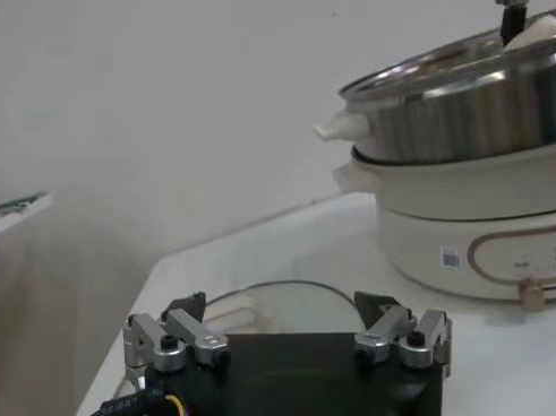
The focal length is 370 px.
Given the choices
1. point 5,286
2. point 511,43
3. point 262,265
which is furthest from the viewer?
point 5,286

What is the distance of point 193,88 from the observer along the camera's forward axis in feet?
2.262

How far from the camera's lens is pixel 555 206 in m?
0.293

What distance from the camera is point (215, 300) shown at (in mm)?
522

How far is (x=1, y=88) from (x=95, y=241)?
33.7 centimetres

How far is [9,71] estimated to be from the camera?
26.16 inches

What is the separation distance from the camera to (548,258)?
0.307 metres

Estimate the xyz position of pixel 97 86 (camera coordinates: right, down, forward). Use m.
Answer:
(-0.337, -0.227, 0.680)

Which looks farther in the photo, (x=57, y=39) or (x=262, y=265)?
(x=57, y=39)

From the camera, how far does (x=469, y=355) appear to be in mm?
308

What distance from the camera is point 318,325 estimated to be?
0.403 m

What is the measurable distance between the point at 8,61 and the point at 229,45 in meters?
0.409

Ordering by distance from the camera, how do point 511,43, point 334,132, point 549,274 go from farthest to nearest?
1. point 511,43
2. point 334,132
3. point 549,274

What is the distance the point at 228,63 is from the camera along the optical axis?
2.232 ft

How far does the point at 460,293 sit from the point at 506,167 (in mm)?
132

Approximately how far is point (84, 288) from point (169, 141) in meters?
0.384

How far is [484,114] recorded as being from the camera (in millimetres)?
283

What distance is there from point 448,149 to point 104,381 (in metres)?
0.450

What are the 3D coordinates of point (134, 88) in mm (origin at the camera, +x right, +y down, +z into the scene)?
(-270, -223, 684)

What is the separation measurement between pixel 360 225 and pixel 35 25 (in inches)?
26.40

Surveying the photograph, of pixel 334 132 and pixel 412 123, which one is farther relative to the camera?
pixel 334 132

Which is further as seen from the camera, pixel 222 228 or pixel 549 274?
pixel 222 228

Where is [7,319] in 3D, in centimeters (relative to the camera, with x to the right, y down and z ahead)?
(-61.7, 25.4, 81.0)
